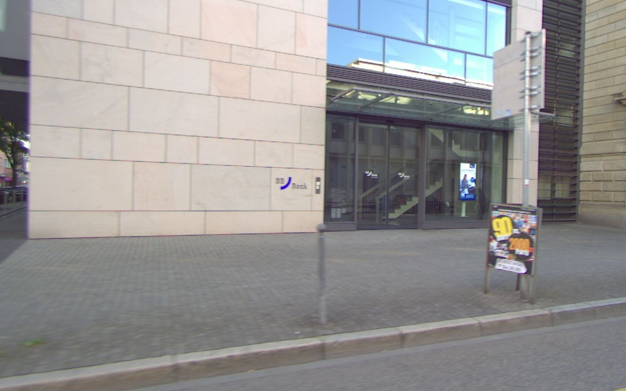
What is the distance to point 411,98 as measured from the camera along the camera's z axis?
13.4 meters

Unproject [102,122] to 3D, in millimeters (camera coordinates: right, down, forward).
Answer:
(-4727, -1606, 9996)

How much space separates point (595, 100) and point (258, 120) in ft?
45.4

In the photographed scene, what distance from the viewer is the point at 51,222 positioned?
9.71 metres

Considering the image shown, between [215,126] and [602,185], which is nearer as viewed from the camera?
[215,126]

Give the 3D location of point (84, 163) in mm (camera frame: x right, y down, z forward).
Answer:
(-5070, -693, 9887)

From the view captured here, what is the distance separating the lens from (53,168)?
9.68 metres

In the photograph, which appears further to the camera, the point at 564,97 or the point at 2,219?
the point at 564,97

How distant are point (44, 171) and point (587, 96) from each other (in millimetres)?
18660

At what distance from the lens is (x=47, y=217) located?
9.70 m

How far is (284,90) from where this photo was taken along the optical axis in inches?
449

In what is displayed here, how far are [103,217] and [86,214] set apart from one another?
35 centimetres

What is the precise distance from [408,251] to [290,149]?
16.2 ft

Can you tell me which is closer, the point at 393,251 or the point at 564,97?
the point at 393,251

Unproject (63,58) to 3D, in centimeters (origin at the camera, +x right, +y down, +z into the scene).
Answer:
(-542, -288, 972)

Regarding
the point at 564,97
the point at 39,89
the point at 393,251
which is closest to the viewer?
the point at 393,251

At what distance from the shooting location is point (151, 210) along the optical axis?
34.1 ft

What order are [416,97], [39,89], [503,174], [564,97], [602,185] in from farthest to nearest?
[564,97] > [602,185] > [503,174] > [416,97] > [39,89]

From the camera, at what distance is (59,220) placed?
9.76 metres

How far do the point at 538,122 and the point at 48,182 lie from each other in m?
16.4

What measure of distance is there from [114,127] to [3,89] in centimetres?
536

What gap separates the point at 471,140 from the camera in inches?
1535

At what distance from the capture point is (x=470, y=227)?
1198 centimetres
